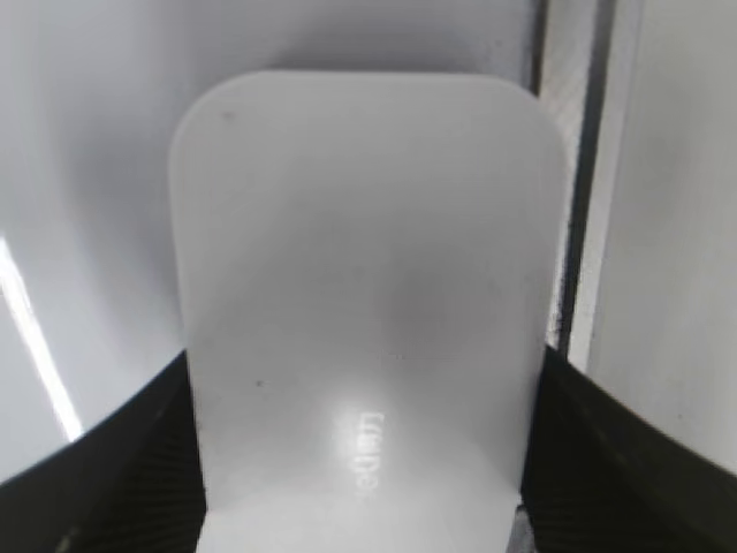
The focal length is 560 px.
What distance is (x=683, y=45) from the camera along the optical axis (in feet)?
0.395

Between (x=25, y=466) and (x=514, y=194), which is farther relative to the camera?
(x=25, y=466)

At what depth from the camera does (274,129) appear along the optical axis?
0.089 metres

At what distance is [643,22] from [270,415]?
0.355 ft

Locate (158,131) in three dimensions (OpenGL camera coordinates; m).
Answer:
(-0.043, 0.025, -0.116)

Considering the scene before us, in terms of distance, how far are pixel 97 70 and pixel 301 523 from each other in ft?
0.318

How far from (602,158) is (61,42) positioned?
113mm

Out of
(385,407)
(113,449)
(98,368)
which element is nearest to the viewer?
(113,449)

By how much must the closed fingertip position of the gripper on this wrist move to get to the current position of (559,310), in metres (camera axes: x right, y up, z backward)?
(0.047, 0.012, -0.019)

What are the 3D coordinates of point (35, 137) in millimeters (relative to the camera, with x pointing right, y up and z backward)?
(-69, 24, -117)

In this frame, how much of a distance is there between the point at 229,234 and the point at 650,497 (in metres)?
0.070

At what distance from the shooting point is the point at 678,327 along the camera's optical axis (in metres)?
0.153

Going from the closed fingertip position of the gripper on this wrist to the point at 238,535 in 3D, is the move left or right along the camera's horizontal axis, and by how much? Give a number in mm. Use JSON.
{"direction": "left", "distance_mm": 25}

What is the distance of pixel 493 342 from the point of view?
101mm

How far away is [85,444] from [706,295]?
0.146 meters

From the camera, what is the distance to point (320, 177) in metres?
0.092

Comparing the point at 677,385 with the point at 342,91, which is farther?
the point at 677,385

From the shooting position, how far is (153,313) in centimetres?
13.5

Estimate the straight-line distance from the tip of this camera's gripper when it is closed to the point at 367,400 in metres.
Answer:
0.017

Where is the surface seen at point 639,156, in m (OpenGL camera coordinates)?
(0.062, 0.023, -0.131)

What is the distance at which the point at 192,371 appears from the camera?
3.84 inches

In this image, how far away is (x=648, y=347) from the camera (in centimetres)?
15.6

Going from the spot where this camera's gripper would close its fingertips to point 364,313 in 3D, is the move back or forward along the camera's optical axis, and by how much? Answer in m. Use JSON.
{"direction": "back", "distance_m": 0.022}

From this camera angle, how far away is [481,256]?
97mm

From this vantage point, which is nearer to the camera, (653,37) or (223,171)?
(223,171)

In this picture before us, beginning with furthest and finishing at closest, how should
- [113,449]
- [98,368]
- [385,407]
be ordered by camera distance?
[98,368]
[385,407]
[113,449]
